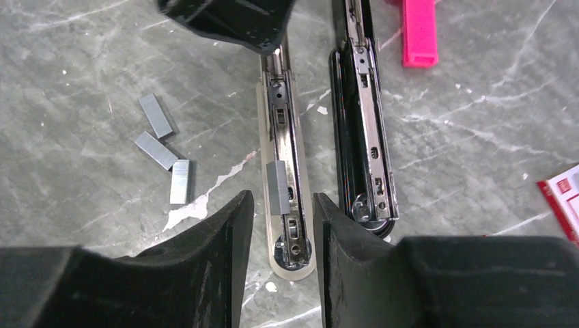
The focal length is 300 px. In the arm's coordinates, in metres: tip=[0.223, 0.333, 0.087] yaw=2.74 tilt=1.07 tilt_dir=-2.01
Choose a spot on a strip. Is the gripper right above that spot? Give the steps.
Strip: at (149, 145)
Where the gripper would land: (282, 205)
Gap right in the picture: about -0.099 m
Gap up in the picture: about 0.045 m
Picture right, in the arm's axes = (cos(yaw), sin(yaw)) = (cos(2.74), sin(2.74)) = (-0.920, 0.391)
Picture up, in the arm's axes = (-sin(yaw), cos(yaw)) = (-0.391, -0.920)
Move = gap right * picture right + gap up * picture up = -0.099 * (-0.920, 0.391) + 0.045 * (-0.391, -0.920) = (0.073, -0.080) m
New position = tip + move = (0.223, 0.333) + (0.073, -0.080) = (0.296, 0.253) m
Distance to move = sqrt(0.073^2 + (-0.080)^2) = 0.108 m
Lined up (within 0.02 m)? 0.108 >= 0.02, so no
